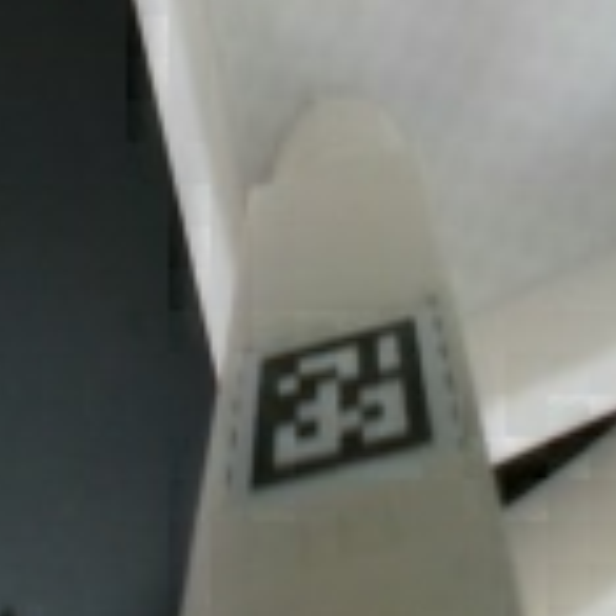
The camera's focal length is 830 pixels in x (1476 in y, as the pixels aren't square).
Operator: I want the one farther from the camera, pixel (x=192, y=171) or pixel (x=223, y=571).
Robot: Comparing pixel (x=192, y=171) with pixel (x=223, y=571), the object at greater depth is pixel (x=192, y=171).
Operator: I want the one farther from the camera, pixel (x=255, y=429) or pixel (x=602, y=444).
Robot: Comparing pixel (x=255, y=429) with pixel (x=602, y=444), the object at greater depth is pixel (x=602, y=444).
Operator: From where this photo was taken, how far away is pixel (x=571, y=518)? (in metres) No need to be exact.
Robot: The distance between the lens and pixel (x=571, y=518) is 0.18 m.
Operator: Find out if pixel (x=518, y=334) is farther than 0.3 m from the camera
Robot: No
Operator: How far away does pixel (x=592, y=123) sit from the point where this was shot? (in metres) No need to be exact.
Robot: From the look of it, pixel (x=592, y=123) is 0.17 m from the camera.
